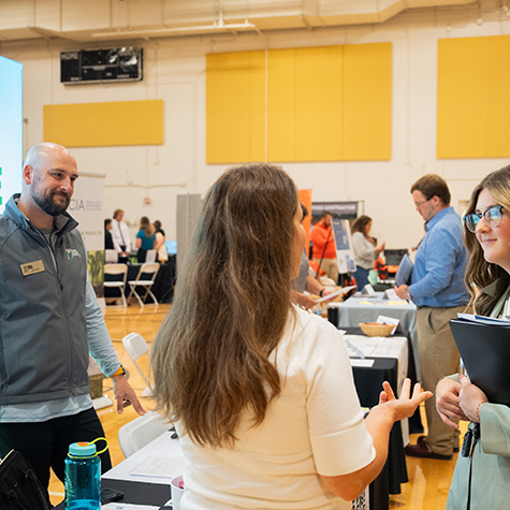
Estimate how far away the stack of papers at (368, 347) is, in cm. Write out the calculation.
Edge pixels: (346, 344), (392, 348)
Actual size ~ 28.9 cm
Size in pixels = sqrt((392 - 346)**2 + (348 - 344)**2) = 46 px
Focal length ~ 690 px
Distance from the camera = focal length * actual size / size in pixels = 690 * 28.9 / 46 = 433.5 cm
